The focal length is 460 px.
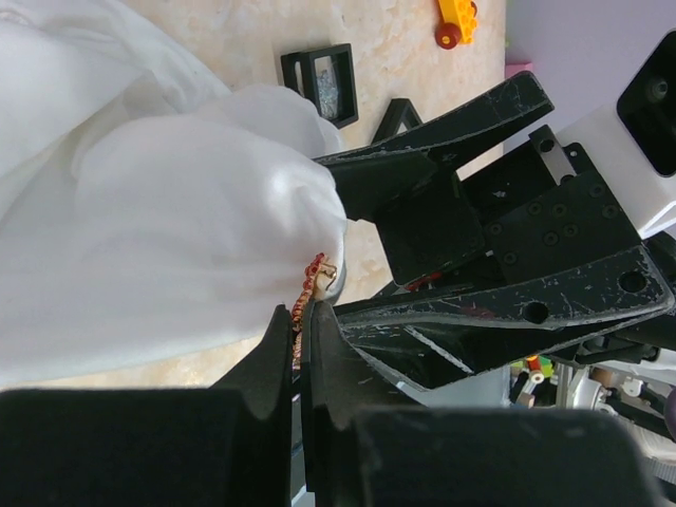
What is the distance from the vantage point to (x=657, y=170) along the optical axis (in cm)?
18.5

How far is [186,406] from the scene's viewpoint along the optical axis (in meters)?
0.032

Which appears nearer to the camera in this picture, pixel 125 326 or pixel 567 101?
pixel 125 326

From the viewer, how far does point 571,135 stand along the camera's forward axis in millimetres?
211

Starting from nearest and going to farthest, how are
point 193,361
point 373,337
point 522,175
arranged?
1. point 373,337
2. point 522,175
3. point 193,361

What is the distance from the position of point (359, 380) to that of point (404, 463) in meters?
0.054

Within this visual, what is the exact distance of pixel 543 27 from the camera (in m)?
0.728

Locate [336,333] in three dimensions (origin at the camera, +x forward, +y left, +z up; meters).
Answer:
(0.115, 0.001, -0.020)

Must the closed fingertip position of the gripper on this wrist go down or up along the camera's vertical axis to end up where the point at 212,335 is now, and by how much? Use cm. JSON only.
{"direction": "down", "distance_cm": 2.2}

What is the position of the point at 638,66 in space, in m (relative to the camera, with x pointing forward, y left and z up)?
(0.678, -0.428, 0.268)

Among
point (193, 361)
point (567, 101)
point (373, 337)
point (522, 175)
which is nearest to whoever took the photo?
point (373, 337)

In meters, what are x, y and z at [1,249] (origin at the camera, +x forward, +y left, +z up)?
(0.227, 0.178, 0.002)

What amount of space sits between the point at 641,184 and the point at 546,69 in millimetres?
660

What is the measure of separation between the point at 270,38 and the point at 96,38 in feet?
0.489

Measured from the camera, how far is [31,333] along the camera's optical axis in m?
0.222

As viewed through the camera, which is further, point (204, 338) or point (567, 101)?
point (567, 101)

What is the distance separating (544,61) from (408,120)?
1.229 feet

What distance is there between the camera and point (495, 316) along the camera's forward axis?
167 mm

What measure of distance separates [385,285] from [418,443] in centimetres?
54.0

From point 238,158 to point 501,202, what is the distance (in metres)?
0.124

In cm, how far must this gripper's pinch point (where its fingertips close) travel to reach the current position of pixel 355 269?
37.0

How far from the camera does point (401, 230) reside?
0.234 meters

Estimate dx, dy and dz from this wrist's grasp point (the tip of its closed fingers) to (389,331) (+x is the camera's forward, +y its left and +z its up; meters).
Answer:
(0.028, -0.030, -0.010)

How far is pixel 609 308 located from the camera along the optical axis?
0.162m

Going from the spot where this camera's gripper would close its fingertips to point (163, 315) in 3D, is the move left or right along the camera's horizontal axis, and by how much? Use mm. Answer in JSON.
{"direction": "left", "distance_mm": 79}

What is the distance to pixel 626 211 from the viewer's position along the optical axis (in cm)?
19.0
